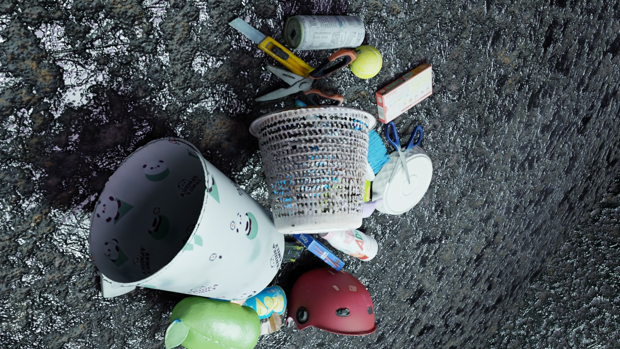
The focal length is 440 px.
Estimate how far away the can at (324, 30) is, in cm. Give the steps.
Endpoints: (283, 33), (365, 33)
Actual span ≈ 14.6 cm
Span in the image = 365 - 283 = 82 px
Depth = focal length * actual span / span in the image = 440 * 14.6 / 82 = 78.3 cm
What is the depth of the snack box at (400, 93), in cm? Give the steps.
Endpoints: (377, 110), (431, 75)
Actual span ≈ 14.8 cm
Span in the image = sqrt((431 - 377)^2 + (110 - 75)^2) = 64 px
Depth = focal length * actual span / span in the image = 440 * 14.8 / 64 = 101.8 cm
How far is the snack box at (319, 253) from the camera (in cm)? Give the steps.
Endpoints: (293, 234), (341, 269)
Actual span ≈ 13.9 cm
Span in the image = sqrt((341 - 293)^2 + (269 - 234)^2) = 59 px
Depth = focal length * actual span / span in the image = 440 * 13.9 / 59 = 103.7 cm
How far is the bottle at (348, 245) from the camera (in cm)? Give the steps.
Endpoints: (319, 233), (374, 257)
Actual span ≈ 15.2 cm
Span in the image = sqrt((374 - 319)^2 + (257 - 233)^2) = 60 px
Depth = focal length * actual span / span in the image = 440 * 15.2 / 60 = 111.5 cm
